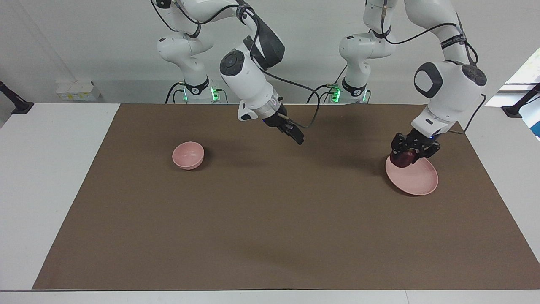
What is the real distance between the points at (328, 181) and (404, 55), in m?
1.295
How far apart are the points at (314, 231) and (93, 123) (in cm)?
105.4
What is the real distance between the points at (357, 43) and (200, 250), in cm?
101.7
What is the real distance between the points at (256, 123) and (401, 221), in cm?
69.6
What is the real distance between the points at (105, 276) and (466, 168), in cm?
135.5
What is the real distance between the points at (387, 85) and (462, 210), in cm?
129.0
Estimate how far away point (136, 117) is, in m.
1.180
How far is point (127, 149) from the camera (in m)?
1.074
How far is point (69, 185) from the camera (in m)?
0.969
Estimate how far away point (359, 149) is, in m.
1.087
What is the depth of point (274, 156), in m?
1.068
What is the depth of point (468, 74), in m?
0.634
